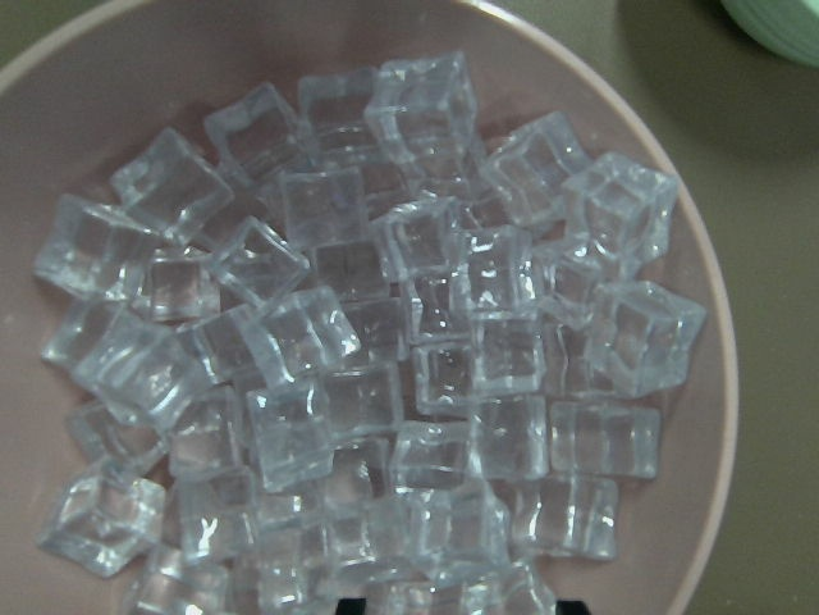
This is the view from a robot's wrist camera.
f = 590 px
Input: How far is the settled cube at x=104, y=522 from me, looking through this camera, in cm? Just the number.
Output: 16.9
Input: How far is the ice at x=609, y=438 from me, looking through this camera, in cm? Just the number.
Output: 18.0
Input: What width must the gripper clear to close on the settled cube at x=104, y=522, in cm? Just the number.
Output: 3.0
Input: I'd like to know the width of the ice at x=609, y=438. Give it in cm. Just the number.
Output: 2.2
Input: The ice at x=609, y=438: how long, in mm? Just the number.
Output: 31
